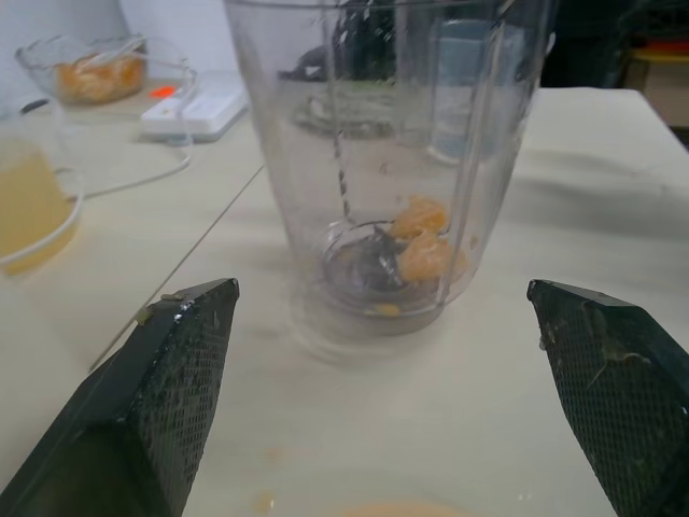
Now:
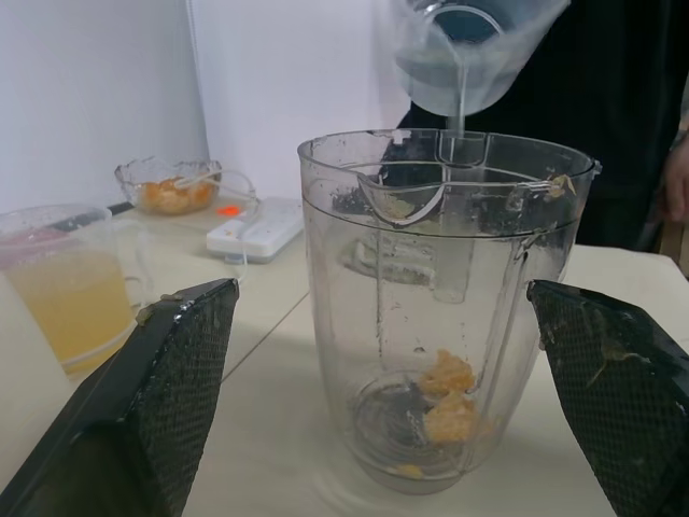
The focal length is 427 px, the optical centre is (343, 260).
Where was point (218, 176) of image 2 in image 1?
[141, 47]
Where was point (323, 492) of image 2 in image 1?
[303, 350]
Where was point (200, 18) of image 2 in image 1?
out of view
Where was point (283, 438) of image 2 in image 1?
[256, 307]
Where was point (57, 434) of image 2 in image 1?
on the gripper
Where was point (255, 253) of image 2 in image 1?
[200, 131]
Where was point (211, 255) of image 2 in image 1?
[151, 140]
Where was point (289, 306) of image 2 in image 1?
[244, 181]
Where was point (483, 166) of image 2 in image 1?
out of view
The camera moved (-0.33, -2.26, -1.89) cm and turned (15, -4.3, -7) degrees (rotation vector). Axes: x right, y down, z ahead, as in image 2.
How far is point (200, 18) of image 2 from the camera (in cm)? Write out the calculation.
Same point in image 1: out of view, so can't triangulate
Depth: about 89.0 cm
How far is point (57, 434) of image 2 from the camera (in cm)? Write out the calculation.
Same point in image 1: it moves with the camera, so can't triangulate
Depth: about 5.4 cm
